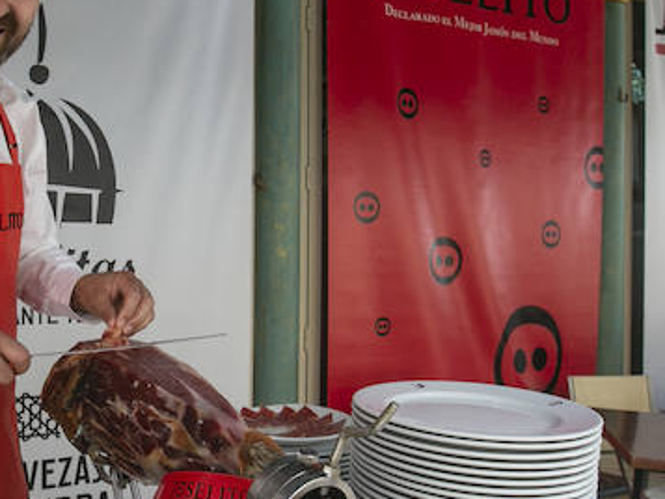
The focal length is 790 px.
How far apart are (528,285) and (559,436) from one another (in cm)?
365

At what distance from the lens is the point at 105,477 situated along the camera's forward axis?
1.17 m

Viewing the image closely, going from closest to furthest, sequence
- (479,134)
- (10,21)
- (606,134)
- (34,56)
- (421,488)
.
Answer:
1. (421,488)
2. (10,21)
3. (34,56)
4. (479,134)
5. (606,134)

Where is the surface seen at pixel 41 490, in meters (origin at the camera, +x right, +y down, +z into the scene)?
(-1.11, 0.93, 2.84)

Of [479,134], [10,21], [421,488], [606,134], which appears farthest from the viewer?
[606,134]

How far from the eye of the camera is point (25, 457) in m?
2.80

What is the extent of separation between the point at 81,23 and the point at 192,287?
115 cm

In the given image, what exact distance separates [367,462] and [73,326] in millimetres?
2028

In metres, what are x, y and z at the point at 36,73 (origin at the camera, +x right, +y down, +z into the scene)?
(-1.12, -0.67, 2.85)

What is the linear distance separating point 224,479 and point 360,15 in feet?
10.6

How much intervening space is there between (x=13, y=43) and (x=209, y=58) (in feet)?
6.12

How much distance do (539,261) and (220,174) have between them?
2086 millimetres

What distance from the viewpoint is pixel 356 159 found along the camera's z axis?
3870 millimetres

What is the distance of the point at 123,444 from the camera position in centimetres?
110

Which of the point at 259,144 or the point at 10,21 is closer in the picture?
the point at 10,21

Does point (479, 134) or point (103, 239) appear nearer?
point (103, 239)

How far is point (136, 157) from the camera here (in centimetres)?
311

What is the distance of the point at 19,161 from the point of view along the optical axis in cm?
169

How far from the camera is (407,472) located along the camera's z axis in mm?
1113

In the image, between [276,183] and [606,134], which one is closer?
[276,183]

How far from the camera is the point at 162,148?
3182mm

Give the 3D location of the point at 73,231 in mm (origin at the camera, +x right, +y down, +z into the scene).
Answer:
(-1004, -70, 2927)

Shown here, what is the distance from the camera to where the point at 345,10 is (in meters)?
3.83
